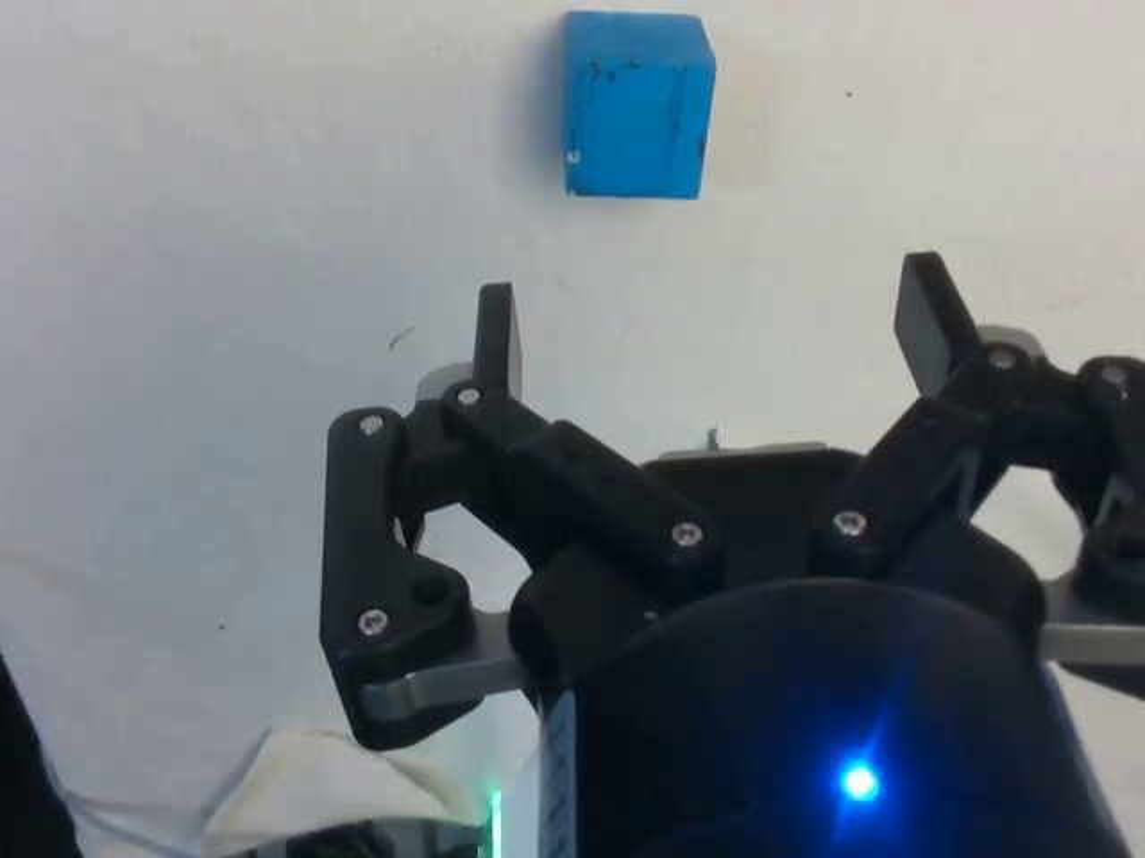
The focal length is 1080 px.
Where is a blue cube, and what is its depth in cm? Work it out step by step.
Pixel: (639, 106)
Opposite edges: (562, 103), (710, 107)
Size in the image = √((710 - 562)² + (107 - 103)²) = 148 px
Real size ≈ 5.1 cm
Depth = focal length × real size / size in the image = 1080 × 5.1 / 148 = 37.2 cm
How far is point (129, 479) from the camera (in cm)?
53.1
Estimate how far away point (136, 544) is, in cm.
55.7
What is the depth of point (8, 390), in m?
0.495
